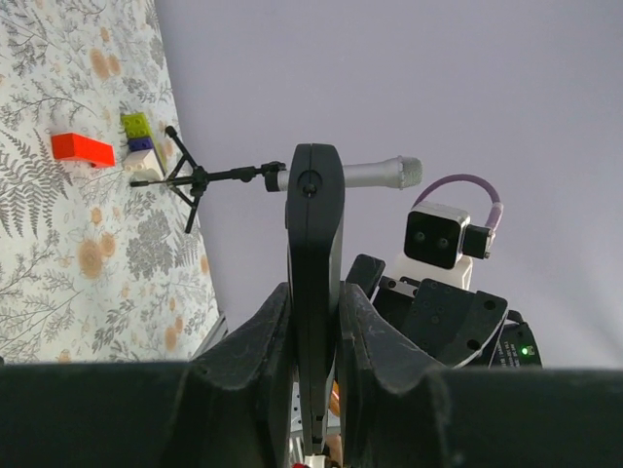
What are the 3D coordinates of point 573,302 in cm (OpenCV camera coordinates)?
(56.4, 14.8, 87.1)

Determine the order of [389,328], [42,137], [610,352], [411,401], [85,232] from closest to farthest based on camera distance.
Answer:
1. [411,401]
2. [389,328]
3. [42,137]
4. [85,232]
5. [610,352]

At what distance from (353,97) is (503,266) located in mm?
468

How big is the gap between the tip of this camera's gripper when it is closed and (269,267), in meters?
0.759

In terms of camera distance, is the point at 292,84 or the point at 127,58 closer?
the point at 127,58

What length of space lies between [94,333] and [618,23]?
3.243ft

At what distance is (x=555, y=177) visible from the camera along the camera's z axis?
81.6 centimetres

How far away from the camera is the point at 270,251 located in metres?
0.892

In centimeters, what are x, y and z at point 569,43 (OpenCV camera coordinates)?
(48.3, -35.6, 75.9)

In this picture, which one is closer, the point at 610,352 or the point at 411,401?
the point at 411,401

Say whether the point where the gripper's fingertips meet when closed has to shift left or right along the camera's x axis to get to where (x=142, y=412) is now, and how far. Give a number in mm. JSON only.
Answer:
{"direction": "left", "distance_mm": 16}

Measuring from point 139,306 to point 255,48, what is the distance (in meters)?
0.522

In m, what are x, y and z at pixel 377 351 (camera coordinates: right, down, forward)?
(0.013, 0.023, 0.082)

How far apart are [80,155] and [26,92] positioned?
0.074 meters

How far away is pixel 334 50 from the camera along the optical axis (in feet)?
2.609

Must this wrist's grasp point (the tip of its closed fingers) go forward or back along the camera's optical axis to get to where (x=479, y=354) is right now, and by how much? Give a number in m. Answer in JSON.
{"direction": "forward", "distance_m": 0.104}

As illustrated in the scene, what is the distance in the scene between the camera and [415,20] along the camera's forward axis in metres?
0.773

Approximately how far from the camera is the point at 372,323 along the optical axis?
9.9cm

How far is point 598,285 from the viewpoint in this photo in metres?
0.858

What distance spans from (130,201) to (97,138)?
0.098 metres

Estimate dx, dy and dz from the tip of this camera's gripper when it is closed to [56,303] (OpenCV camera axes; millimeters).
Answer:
(-259, 50, 277)

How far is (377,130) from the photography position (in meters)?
0.822

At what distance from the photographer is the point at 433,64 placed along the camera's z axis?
78.8 cm

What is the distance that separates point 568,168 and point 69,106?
85.3cm

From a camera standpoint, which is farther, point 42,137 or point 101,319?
point 101,319

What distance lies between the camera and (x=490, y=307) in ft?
0.876

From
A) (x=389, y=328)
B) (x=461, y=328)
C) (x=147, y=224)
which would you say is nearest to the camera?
(x=389, y=328)
